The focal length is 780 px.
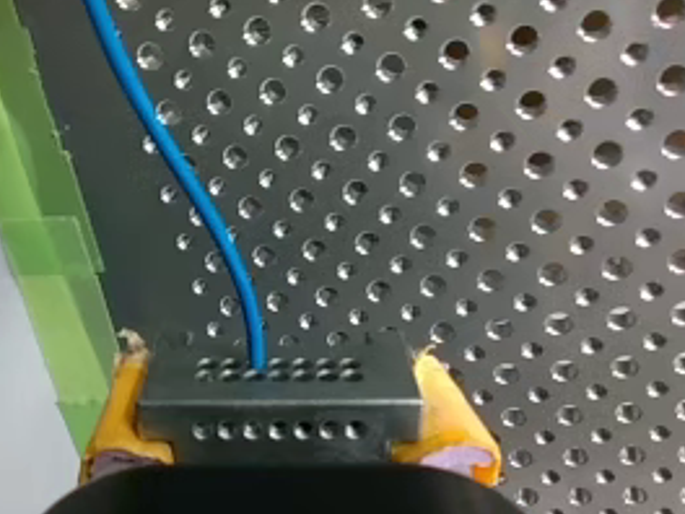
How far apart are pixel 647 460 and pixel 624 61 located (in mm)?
152

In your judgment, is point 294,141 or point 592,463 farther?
point 592,463

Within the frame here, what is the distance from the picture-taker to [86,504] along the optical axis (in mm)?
79

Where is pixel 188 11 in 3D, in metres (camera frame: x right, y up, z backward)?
(-0.051, 0.081, -0.255)

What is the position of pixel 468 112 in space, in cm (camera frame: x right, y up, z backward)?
(4.0, 4.6, -25.9)

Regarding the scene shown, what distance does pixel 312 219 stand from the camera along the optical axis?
0.926ft

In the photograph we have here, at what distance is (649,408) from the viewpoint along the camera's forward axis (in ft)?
0.969

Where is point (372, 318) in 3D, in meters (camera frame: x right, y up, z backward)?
(0.011, -0.023, -0.298)

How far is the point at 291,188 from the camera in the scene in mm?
278

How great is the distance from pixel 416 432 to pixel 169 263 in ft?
0.673

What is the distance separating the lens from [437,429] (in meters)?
0.116

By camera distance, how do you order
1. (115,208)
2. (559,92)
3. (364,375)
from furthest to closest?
(115,208) > (559,92) > (364,375)

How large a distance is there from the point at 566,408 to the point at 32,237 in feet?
0.722

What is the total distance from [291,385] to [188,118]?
0.179 m

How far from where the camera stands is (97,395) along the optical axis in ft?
1.119

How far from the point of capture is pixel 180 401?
109mm

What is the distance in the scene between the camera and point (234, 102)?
0.876 ft

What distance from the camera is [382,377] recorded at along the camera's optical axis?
0.116 meters

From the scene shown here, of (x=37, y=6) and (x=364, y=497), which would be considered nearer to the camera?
(x=364, y=497)

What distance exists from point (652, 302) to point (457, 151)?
84 millimetres

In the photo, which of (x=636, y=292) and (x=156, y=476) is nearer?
(x=156, y=476)

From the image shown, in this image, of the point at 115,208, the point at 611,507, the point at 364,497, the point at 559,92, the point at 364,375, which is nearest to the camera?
the point at 364,497

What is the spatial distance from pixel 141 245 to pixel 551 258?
0.152 m
